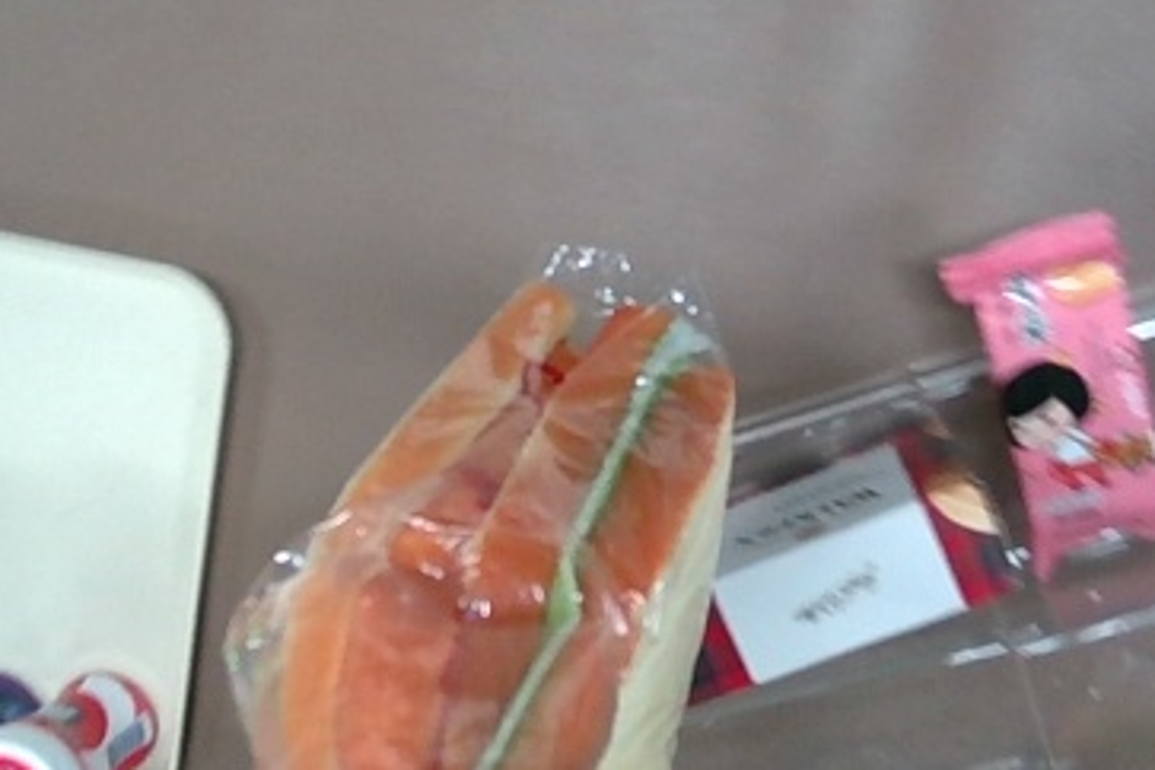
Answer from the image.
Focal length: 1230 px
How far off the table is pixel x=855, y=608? 112 mm
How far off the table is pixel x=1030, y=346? 66 mm
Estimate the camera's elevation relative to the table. 509 mm
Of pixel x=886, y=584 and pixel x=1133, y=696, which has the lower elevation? pixel x=1133, y=696
